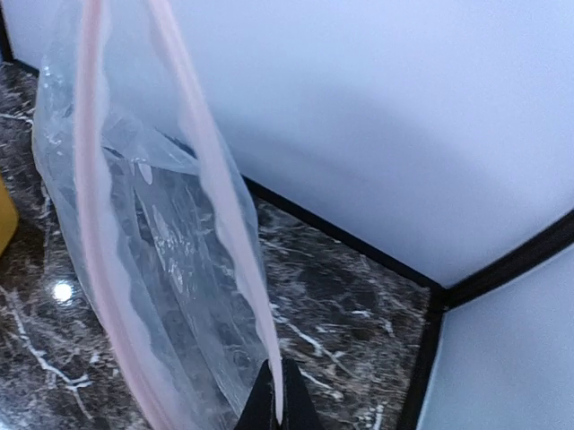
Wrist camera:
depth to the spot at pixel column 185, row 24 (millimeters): 343
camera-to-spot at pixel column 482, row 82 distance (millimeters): 250
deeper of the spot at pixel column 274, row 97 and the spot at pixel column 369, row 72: spot at pixel column 274, row 97
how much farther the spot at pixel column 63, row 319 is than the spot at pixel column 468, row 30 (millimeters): 81
